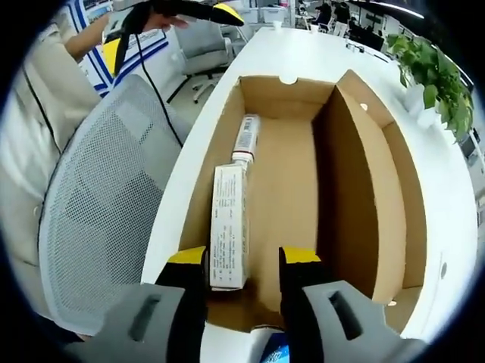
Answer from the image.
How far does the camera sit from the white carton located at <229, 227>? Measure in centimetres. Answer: 13.3
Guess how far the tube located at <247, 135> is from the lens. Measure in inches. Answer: 8.8
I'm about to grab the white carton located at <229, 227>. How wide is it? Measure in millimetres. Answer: 30
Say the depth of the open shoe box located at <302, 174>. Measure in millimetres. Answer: 216
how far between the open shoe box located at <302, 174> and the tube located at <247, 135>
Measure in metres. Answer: 0.096
